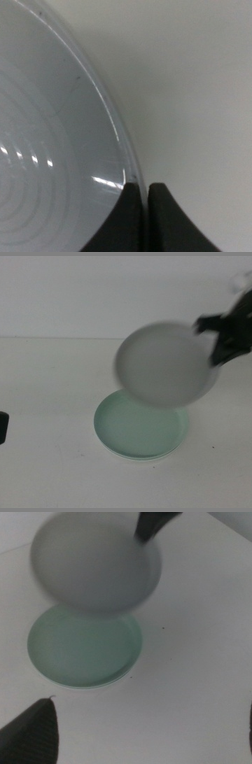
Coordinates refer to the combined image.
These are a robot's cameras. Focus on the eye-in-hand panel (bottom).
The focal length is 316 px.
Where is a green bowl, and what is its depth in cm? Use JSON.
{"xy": [84, 648], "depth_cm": 53.0}
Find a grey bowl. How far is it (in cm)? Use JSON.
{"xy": [97, 562], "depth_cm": 41.6}
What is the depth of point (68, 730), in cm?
45.0
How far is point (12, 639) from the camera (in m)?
0.534
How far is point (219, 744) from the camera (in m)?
0.460
